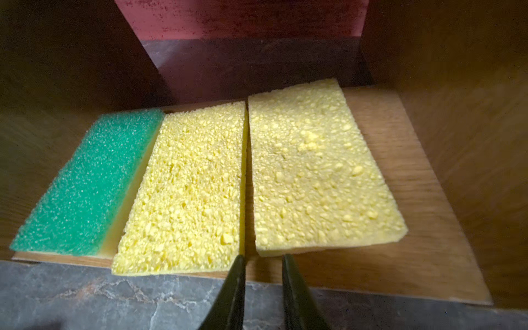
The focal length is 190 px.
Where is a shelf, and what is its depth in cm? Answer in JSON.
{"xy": [428, 228], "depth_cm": 9.7}
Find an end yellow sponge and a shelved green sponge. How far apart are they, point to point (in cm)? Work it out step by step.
End yellow sponge: pixel (314, 171), depth: about 11.3 cm
Shelved green sponge: pixel (85, 186), depth: about 13.7 cm
Gap across the image: about 16.2 cm
Depth gap = 13.7 - 11.3 = 2.4 cm
Straight-line distance = sqrt(gap across the image^2 + depth gap^2) = sqrt(16.2^2 + 2.4^2) = 16.4 cm
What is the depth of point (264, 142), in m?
0.13
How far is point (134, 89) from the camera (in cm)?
23.6
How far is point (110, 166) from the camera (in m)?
0.14
